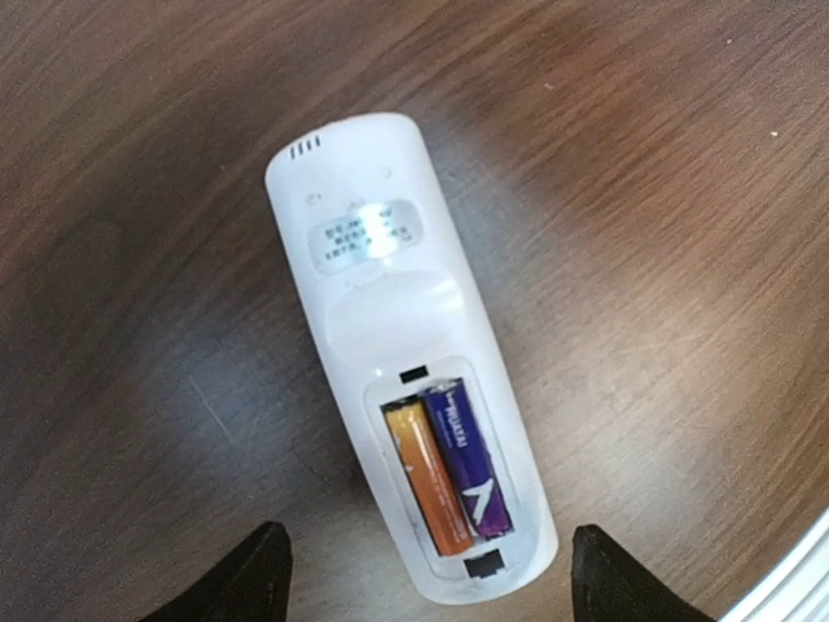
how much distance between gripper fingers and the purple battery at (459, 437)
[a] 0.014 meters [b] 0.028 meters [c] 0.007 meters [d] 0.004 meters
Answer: b
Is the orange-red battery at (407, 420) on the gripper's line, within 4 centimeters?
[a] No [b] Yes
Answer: b
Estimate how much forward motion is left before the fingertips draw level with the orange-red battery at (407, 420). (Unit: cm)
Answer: 2.2 centimeters
